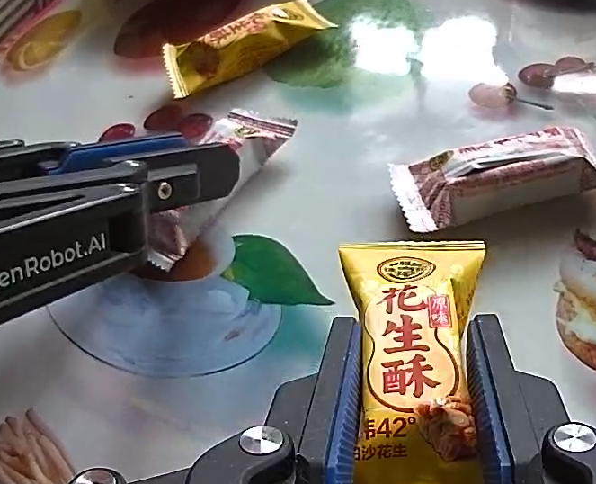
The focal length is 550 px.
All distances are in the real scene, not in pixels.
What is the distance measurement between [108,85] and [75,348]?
0.164 m

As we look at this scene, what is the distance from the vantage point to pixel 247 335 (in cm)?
17.4

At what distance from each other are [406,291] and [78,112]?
22.9 centimetres

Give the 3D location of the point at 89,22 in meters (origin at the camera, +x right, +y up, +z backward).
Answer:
(-0.156, 0.149, -0.355)

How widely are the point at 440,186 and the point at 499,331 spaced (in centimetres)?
7.1

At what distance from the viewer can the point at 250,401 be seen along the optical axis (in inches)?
6.30

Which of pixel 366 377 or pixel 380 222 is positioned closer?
pixel 366 377

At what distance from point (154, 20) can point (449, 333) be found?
0.962ft

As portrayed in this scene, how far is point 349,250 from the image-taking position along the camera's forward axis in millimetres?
147

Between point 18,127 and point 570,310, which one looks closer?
point 570,310

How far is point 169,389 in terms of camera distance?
16.9 centimetres

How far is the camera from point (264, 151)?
0.693 ft

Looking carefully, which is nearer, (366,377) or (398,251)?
(366,377)

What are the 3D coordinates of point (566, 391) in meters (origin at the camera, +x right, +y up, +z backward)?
(0.071, -0.043, -0.134)

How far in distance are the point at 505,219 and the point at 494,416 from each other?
0.103 meters

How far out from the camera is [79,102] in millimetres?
289

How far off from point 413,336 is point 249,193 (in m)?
0.111

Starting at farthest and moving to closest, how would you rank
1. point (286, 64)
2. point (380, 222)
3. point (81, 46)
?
point (81, 46)
point (286, 64)
point (380, 222)

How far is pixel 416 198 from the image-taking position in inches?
6.87

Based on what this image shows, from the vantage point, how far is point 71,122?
10.93 inches

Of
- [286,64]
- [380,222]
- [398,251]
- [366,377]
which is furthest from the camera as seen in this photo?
[286,64]

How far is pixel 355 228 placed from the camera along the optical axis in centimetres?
18.8

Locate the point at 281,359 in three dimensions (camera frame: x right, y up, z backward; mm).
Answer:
(-6, -35, -165)
